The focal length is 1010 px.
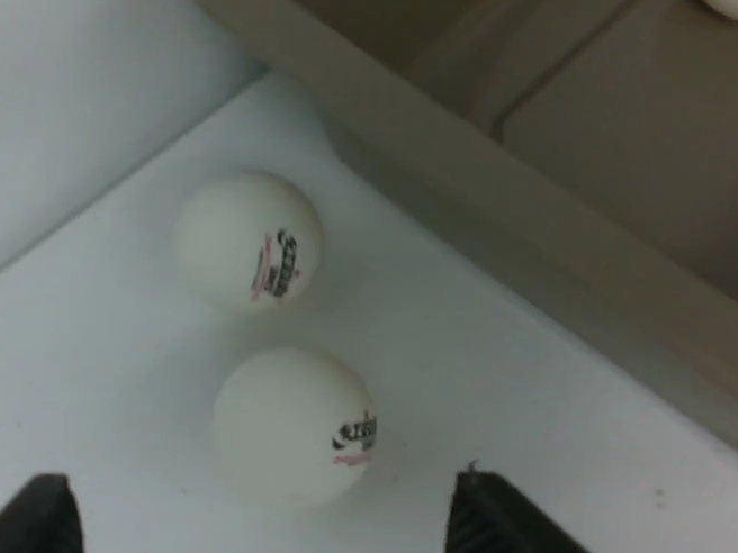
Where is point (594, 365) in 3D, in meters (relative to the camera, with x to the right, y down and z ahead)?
(0.060, 0.024, 0.282)

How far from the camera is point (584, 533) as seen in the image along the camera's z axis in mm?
259

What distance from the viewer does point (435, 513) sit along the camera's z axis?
0.258 metres

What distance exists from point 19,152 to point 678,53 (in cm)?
20.9

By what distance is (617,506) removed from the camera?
0.864 ft

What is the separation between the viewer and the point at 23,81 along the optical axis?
0.750ft

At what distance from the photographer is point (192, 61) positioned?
0.919ft

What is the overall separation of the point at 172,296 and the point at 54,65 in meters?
0.076

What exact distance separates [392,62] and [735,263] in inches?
4.44

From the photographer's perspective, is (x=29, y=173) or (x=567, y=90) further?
(x=567, y=90)

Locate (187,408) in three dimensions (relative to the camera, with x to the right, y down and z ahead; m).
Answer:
(-0.048, 0.035, 0.267)

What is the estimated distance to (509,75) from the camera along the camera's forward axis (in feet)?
1.080

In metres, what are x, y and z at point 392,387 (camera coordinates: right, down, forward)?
(0.006, 0.030, 0.274)

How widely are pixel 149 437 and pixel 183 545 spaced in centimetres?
3.0

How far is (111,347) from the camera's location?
272 millimetres

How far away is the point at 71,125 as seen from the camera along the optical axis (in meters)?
0.257

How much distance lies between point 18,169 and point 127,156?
0.043 m

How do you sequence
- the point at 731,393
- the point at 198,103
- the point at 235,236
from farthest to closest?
the point at 198,103
the point at 235,236
the point at 731,393

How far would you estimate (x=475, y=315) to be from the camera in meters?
0.287

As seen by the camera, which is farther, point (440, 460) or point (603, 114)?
point (603, 114)

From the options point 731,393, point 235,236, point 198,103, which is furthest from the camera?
point 198,103

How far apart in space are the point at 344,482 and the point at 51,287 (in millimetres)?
106

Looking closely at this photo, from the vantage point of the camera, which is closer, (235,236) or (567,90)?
(235,236)
